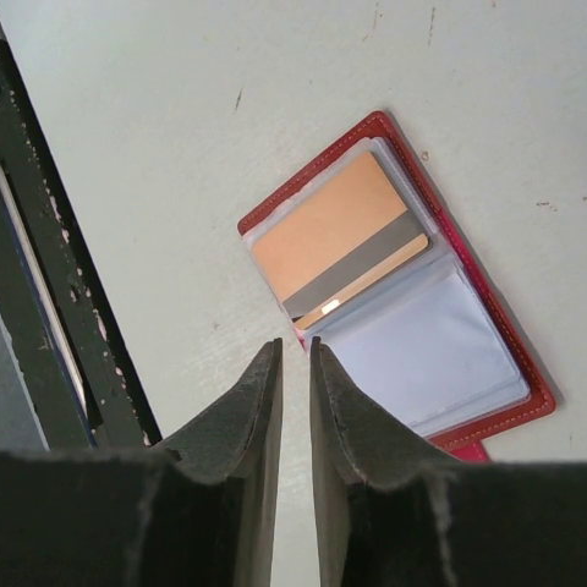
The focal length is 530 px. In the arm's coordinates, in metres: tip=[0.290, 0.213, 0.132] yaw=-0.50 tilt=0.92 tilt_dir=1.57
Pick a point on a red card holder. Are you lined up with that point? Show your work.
Red card holder: pixel (377, 127)
Where the gripper would land if lowered straight down: (423, 306)
Offset right in the image ~ -0.028 m
Offset up in the image ~ 0.084 m
Image right, in the arm's axes = (cos(yaw), sin(yaw)) = (cos(-0.50), sin(-0.50)) = (0.878, -0.479)
Image up, in the arm's axes = (-sin(yaw), cos(yaw)) = (0.479, 0.878)
Move = offset right * image right + offset up * image up = -0.028 * (0.878, -0.479) + 0.084 * (0.479, 0.878) = (0.016, 0.087) m
Goal = tip + move = (0.290, 0.213) + (0.016, 0.087) = (0.306, 0.300) m
Distance to move = sqrt(0.016**2 + 0.087**2) = 0.088 m
Lined up (within 0.02 m)? 0.088 >= 0.02, so no
